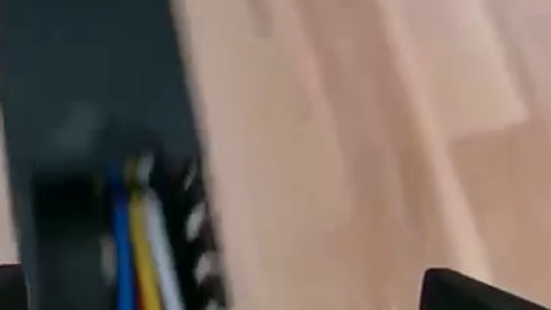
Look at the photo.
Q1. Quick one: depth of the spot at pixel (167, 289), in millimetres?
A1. 184 millimetres

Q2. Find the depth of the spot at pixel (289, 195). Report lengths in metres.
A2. 0.215 metres

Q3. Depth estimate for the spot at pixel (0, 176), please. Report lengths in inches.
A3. 7.0 inches

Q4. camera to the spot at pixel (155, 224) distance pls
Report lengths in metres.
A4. 0.189 metres

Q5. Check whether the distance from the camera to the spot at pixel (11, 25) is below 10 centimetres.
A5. No

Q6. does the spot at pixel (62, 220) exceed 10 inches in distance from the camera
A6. No

